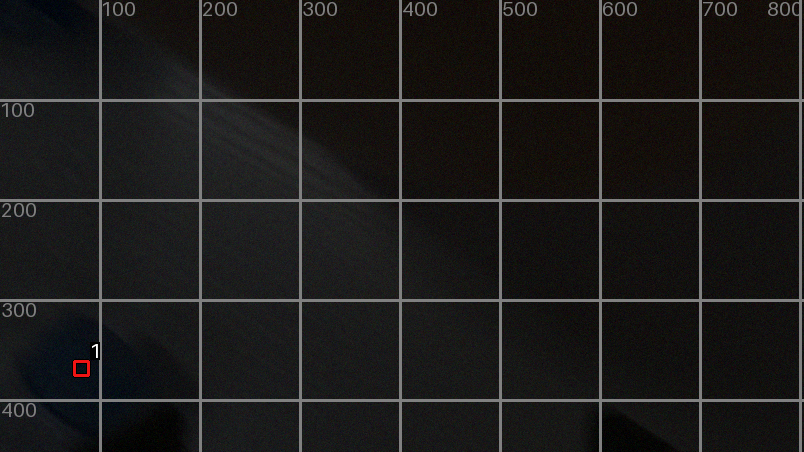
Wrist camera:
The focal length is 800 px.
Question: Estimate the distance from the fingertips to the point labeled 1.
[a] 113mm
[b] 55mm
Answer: a

